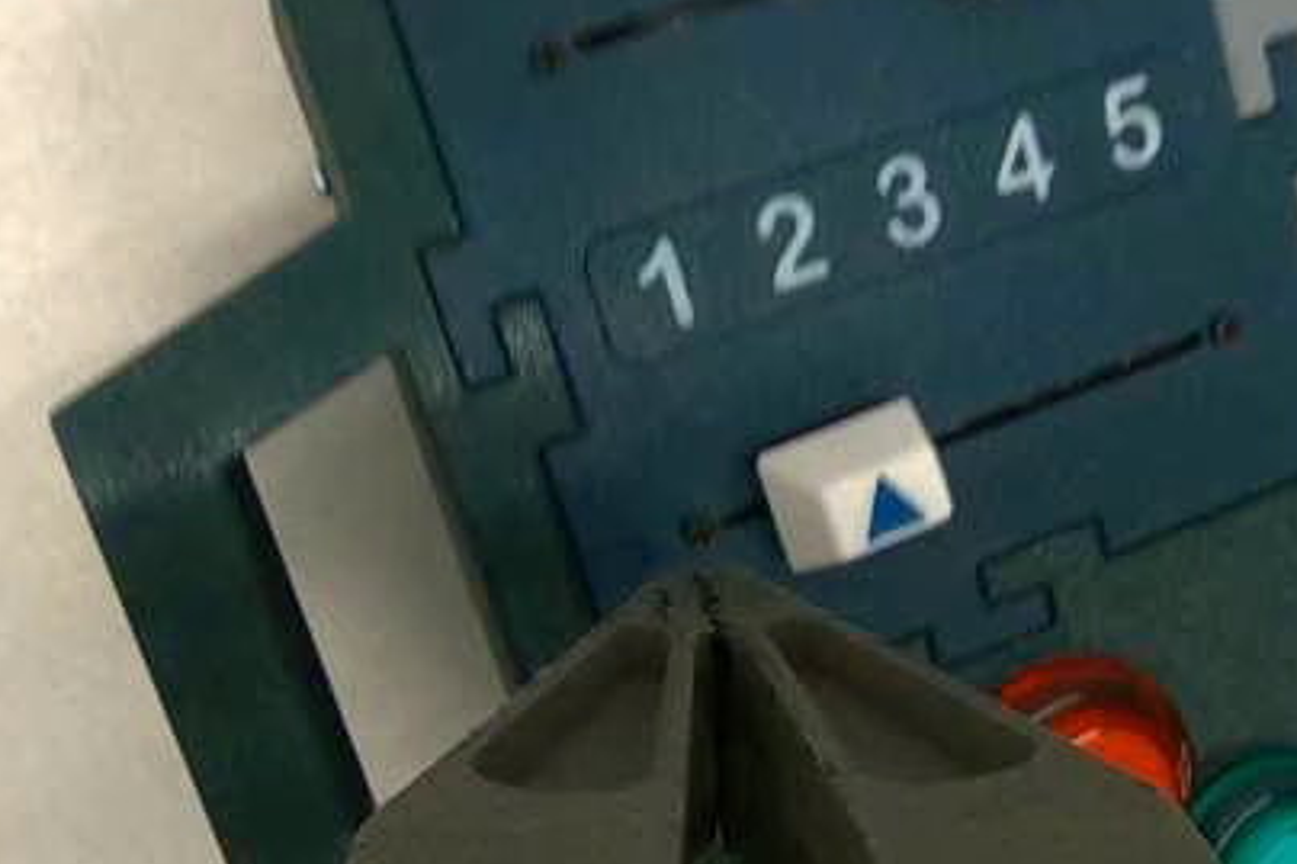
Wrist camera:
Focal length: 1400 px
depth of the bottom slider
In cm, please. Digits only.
15.2
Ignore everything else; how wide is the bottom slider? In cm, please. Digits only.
1.9
